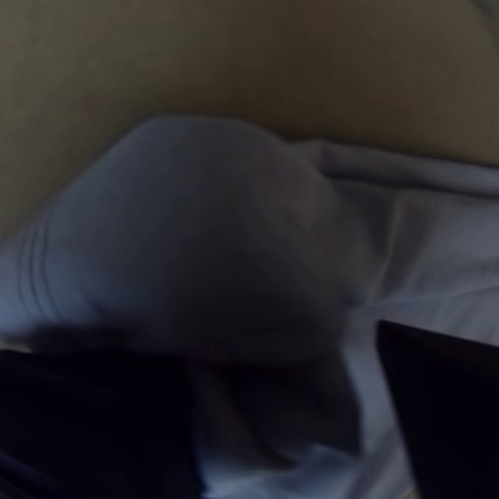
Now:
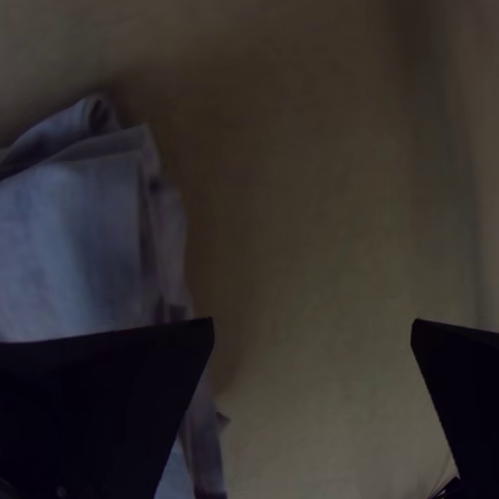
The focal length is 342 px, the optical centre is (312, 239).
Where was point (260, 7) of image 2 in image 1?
[495, 93]
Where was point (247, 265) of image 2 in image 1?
out of view
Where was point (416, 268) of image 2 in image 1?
out of view
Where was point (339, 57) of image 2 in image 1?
out of view
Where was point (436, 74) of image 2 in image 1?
out of view
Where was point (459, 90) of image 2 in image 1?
out of view
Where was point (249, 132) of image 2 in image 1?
out of view
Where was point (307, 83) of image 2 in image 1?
out of view
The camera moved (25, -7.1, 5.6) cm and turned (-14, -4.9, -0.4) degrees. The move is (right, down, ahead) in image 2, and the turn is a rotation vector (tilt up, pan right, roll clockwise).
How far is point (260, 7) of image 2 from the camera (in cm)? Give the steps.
Same point in image 1: (495, 93)
Lens distortion: too large to triangulate
Depth by eye ≈ 17.8 cm
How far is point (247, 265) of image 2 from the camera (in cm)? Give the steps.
Same point in image 1: out of view, so can't triangulate
Depth by eye ≈ 19.7 cm
